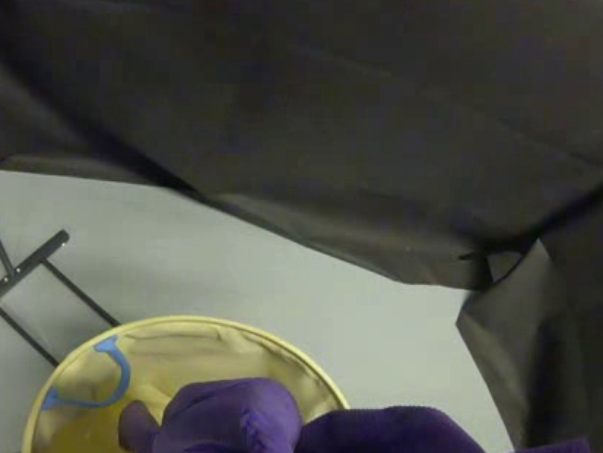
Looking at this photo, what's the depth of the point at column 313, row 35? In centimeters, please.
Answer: 65.3 cm
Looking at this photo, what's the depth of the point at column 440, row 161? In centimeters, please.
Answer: 84.4 cm
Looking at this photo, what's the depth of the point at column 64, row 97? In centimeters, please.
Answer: 76.4 cm
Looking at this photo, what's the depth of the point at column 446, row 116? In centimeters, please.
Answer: 75.2 cm
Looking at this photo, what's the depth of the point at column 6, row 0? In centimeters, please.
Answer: 57.2 cm
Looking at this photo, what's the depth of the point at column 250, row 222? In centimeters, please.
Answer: 104.5 cm
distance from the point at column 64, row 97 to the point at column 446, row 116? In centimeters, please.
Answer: 68.2 cm
